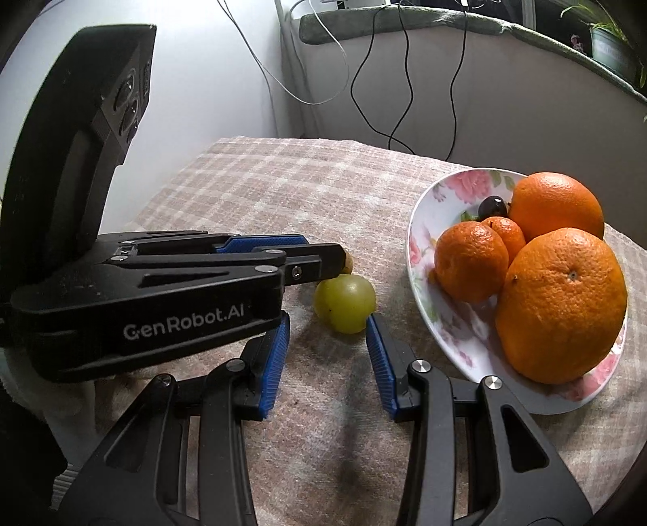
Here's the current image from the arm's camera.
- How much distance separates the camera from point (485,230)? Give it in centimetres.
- Around 9.9cm
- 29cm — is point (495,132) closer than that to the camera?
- No
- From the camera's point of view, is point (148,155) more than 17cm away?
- Yes
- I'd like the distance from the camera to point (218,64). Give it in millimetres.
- Around 320mm
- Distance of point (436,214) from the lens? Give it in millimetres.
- Around 146mm
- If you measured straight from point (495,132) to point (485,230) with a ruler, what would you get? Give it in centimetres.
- Around 44.7cm
